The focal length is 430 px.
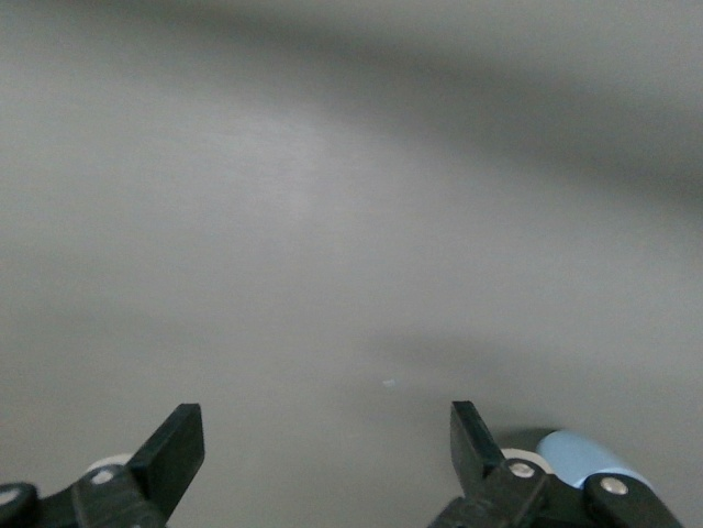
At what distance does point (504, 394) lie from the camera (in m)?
0.482

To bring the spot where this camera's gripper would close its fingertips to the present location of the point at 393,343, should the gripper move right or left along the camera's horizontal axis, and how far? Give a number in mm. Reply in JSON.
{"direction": "right", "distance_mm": 55}

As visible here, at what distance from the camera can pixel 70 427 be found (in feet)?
1.713

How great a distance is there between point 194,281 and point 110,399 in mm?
185

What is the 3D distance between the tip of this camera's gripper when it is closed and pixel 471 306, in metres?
0.343

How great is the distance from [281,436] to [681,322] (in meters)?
0.468

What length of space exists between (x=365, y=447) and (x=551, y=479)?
42.5 cm

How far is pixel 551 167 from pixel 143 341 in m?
0.508

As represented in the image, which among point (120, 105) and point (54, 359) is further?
point (54, 359)

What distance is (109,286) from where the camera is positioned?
0.504m

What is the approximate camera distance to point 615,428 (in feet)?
1.561

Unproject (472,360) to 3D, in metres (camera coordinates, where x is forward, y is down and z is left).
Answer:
(0.481, 0.103, -0.134)

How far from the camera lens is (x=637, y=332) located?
1.530 feet

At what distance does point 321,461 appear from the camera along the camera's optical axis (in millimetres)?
503

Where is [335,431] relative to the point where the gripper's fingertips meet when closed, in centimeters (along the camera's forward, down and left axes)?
(33.5, 12.9, 1.2)

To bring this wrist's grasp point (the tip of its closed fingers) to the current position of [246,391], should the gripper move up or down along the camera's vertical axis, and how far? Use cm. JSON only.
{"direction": "down", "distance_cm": 8.2}

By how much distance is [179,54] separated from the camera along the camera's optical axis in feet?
1.561

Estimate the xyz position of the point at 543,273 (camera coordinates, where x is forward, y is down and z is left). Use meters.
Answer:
(0.468, 0.005, -0.208)

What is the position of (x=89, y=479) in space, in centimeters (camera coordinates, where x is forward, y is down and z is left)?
(10.3, 5.1, 6.5)

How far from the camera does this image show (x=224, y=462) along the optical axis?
51.2cm

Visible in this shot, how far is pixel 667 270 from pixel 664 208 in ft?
0.219

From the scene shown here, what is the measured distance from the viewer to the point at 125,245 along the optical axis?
498mm

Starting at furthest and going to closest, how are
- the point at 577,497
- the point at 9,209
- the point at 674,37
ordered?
the point at 9,209 > the point at 674,37 > the point at 577,497

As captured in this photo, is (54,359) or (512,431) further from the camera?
(54,359)

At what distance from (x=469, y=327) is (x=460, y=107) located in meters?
0.242

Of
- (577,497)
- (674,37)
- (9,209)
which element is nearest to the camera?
(577,497)
